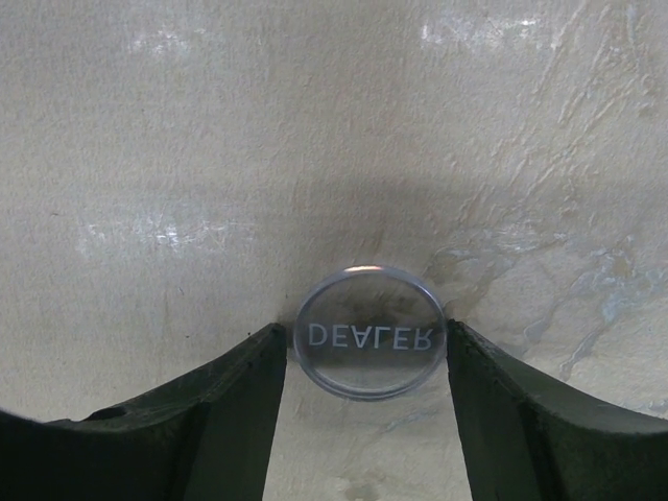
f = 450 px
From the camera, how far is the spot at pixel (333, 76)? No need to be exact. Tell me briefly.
12 centimeters.
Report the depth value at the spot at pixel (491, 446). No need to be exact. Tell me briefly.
9 centimeters, roughly.
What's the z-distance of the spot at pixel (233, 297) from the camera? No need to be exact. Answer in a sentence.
Its depth is about 15 centimeters.
